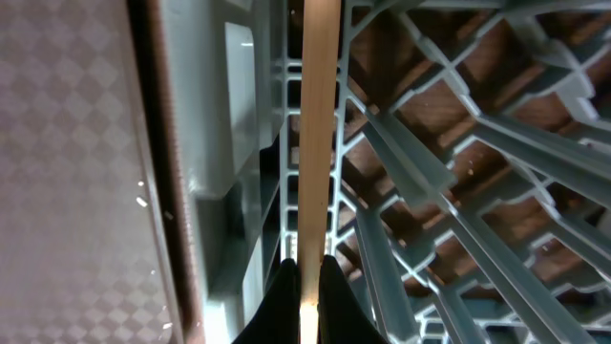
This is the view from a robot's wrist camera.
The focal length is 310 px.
Query: Of the chopstick at (315, 124) and the surface at (530, 49), which one is farther from the camera?
Result: the surface at (530, 49)
Query: Say how far the surface at (443, 128) is from the chopstick at (315, 124).
Result: 4.4 inches
Query: What distance separates the surface at (94, 98) from the camera?
Result: 6.4 inches
Query: Going by depth from the camera, is the surface at (345, 46) the nearer one relative to the surface at (210, 117)? Yes or no?
Result: no
Query: Tell me the distance between the camera and the surface at (443, 128).
Result: 6.4 inches
Query: What is the distance between the surface at (407, 114) and the surface at (530, 49), measured point to point?
Result: 2.4 inches
